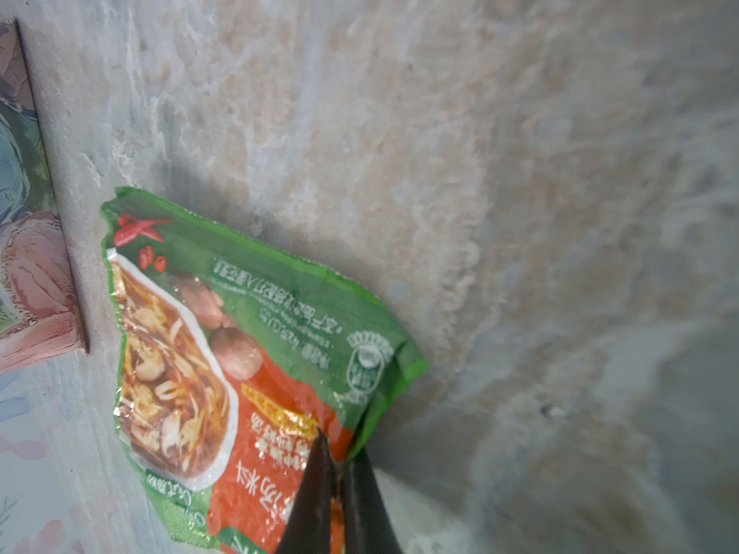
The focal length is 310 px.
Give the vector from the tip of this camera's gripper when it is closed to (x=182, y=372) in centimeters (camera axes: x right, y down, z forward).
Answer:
(-5.6, -1.9, 1.0)

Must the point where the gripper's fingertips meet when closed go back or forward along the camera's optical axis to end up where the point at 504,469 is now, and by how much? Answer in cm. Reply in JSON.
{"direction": "back", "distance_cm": 1.7}

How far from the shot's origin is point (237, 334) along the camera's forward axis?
0.090m

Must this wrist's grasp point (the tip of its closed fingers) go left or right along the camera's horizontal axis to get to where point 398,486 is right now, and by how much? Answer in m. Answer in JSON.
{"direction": "right", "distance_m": 0.019}

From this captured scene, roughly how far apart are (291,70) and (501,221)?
0.214 ft

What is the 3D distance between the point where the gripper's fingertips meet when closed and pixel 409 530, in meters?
0.031

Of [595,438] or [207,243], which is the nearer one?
[595,438]

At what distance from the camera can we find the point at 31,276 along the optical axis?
17.1 centimetres

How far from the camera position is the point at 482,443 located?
0.078 metres

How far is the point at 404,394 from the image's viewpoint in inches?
3.40

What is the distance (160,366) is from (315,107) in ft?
0.331

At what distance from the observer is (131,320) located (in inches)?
4.31

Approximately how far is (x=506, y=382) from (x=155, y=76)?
0.150 metres

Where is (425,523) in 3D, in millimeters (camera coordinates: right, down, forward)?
(16, 67, 92)

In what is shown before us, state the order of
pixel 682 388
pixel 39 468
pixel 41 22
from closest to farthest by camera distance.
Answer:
1. pixel 682 388
2. pixel 41 22
3. pixel 39 468

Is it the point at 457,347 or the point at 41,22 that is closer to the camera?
the point at 457,347

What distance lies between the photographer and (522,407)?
72 mm

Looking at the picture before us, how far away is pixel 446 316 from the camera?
76 mm

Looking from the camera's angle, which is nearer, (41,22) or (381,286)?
(381,286)

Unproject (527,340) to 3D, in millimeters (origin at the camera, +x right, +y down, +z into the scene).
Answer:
(33, 13, 69)

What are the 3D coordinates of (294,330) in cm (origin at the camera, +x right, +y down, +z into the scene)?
(-2.1, 1.4, 8.2)

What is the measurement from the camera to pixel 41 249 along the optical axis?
0.588 ft

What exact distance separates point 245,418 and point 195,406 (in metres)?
0.025

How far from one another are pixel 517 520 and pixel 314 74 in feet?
0.377

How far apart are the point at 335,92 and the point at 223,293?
2.39 inches

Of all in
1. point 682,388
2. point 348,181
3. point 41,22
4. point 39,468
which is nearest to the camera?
point 682,388

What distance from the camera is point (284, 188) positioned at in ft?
0.300
